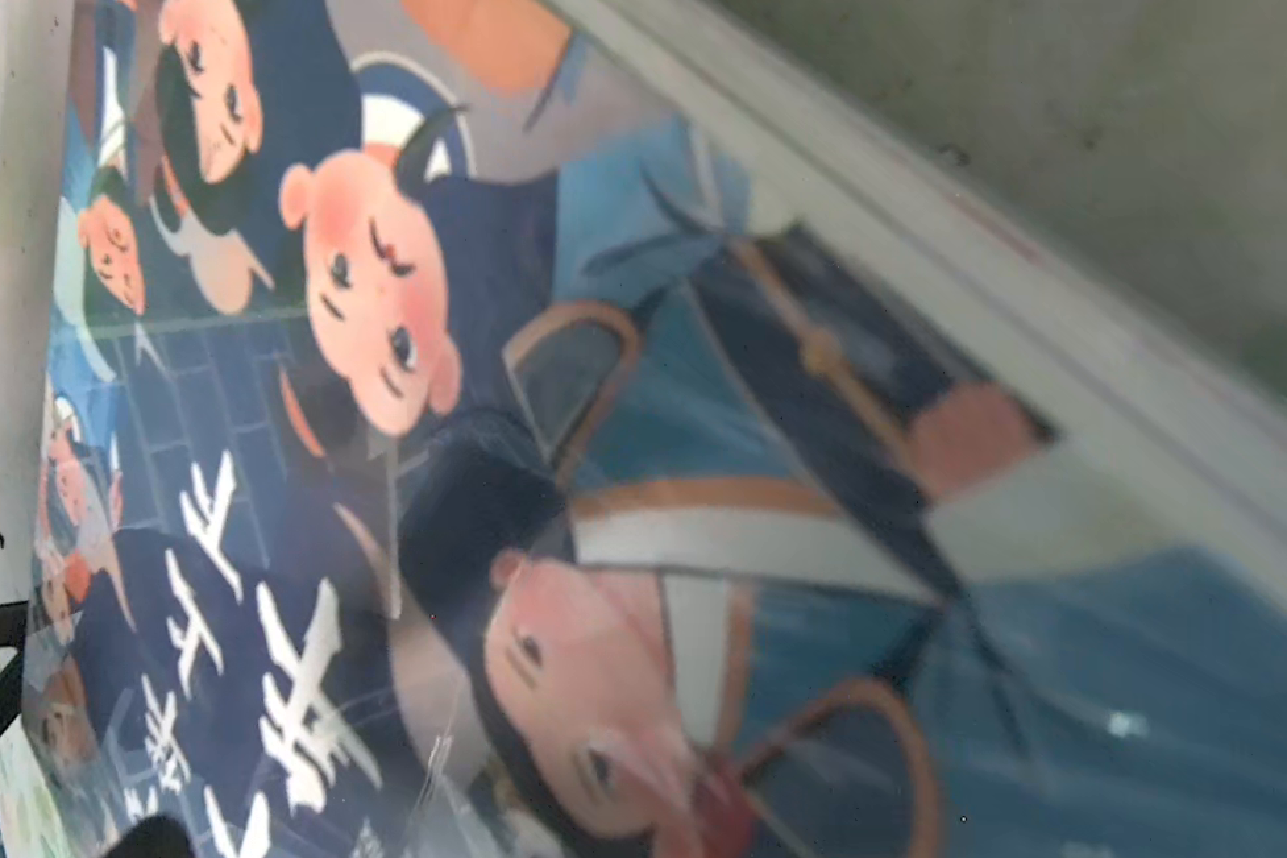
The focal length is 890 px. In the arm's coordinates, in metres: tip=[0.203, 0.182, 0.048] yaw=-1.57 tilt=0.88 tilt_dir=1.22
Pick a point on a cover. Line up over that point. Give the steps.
Cover: at (590, 409)
Where the gripper would land: (571, 851)
Offset right in the picture ~ 0.003 m
Offset up in the picture ~ 0.046 m
Picture right, in the arm's axes = (cos(yaw), sin(yaw)) = (cos(-1.57), sin(-1.57)) = (0.001, -1.000)
Picture up, in the arm's axes = (-sin(yaw), cos(yaw)) = (1.000, 0.001)
Move = offset right * picture right + offset up * picture up = 0.003 * (0.001, -1.000) + 0.046 * (1.000, 0.001) = (0.046, -0.003) m
Target = tip + move = (0.203, 0.182) + (0.046, -0.003) = (0.249, 0.179) m
Distance to move = sqrt(0.046**2 + (-0.003)**2) = 0.046 m
Already lined up (within 0.02 m)? 0.046 >= 0.02, so no
